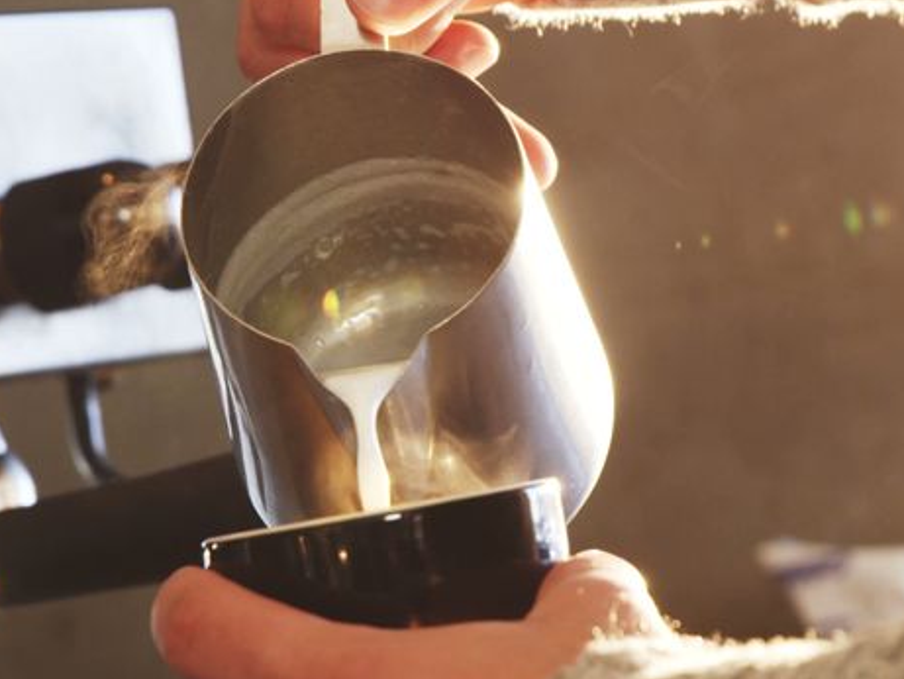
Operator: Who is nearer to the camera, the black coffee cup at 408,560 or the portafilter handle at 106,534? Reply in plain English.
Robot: It's the black coffee cup.
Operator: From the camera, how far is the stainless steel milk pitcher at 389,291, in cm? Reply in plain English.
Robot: 91.2 centimeters.
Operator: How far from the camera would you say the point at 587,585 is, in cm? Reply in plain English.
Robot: 71.2 centimeters or so.
